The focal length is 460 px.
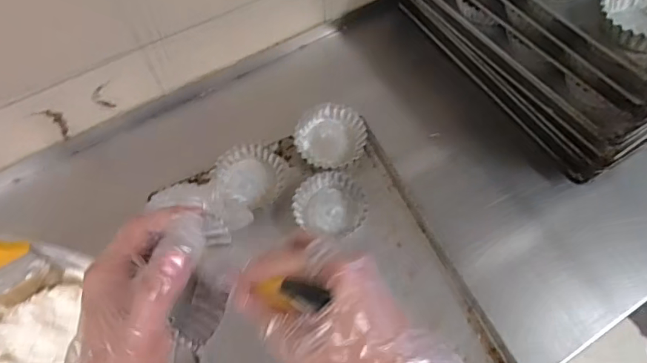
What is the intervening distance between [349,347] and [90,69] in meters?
0.565

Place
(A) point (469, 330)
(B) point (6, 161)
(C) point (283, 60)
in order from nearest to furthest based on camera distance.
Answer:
1. (A) point (469, 330)
2. (B) point (6, 161)
3. (C) point (283, 60)

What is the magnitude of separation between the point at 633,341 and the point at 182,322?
1.447 meters

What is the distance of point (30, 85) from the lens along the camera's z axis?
2.025ft

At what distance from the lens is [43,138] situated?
0.680 meters

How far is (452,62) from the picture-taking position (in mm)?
780

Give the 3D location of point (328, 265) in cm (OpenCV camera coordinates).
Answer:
(0.3, 5.2, 28.2)

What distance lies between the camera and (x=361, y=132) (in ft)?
2.191

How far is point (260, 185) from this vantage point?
0.666 meters

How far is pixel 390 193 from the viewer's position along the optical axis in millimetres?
631

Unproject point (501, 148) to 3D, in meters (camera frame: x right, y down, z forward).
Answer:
(0.278, -0.052, 0.715)

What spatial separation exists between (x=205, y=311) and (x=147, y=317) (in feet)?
0.337

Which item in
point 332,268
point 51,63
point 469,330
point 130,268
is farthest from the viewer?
point 51,63

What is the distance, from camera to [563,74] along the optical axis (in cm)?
60.6

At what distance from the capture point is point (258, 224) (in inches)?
24.72

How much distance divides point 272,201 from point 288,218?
0.032m

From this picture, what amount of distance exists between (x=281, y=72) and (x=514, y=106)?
39.2 centimetres

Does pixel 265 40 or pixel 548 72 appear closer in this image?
pixel 548 72

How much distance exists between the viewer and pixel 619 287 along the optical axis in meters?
0.589

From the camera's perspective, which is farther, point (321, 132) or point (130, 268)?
point (321, 132)

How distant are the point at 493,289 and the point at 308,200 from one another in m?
0.275

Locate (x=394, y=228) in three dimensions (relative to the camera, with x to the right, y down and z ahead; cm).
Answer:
(9.6, 6.3, 61.4)

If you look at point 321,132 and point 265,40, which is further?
point 265,40
